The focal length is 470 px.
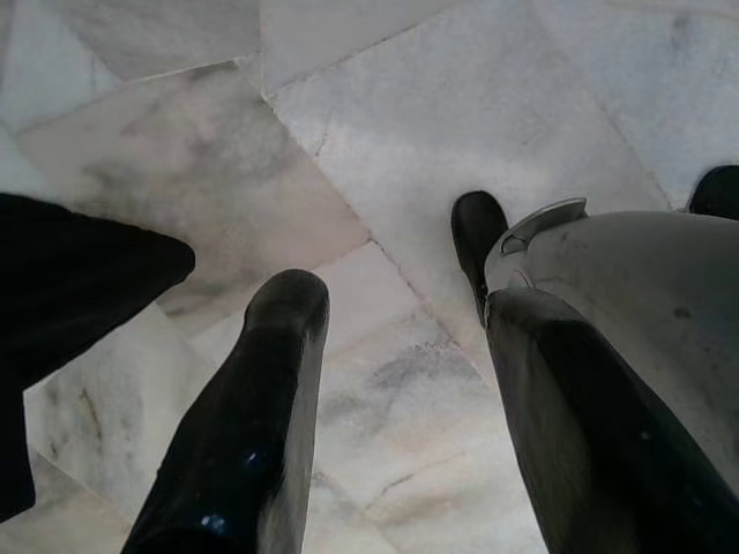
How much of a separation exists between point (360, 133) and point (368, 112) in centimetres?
2.7

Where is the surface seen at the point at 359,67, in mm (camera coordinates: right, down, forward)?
(-18, -264, 582)

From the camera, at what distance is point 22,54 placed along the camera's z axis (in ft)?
2.043

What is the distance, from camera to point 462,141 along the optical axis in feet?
1.926

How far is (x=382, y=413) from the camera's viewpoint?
0.668 m

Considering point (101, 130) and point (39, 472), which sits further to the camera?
point (39, 472)

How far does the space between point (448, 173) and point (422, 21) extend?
0.185 m

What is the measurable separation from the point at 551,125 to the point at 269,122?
35.6 centimetres

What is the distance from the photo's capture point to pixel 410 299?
632mm

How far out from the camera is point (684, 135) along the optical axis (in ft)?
1.844

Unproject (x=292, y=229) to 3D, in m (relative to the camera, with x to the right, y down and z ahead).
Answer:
(-0.110, -0.067, 0.630)

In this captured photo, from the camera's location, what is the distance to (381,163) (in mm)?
602

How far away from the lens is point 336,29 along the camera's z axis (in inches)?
22.64

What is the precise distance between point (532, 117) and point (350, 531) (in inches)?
25.43

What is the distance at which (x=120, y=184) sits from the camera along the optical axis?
2.110 ft

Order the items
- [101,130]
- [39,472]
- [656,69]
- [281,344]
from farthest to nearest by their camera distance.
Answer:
[39,472], [101,130], [656,69], [281,344]

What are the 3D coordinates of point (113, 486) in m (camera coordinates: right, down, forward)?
(-0.418, 0.333, 0.747)

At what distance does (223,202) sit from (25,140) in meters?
0.294

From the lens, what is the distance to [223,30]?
58.9 centimetres

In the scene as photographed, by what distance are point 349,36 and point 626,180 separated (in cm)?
38.7

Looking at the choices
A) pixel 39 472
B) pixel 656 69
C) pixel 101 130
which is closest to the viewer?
pixel 656 69

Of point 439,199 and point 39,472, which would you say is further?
point 39,472

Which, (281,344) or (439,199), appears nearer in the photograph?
(281,344)
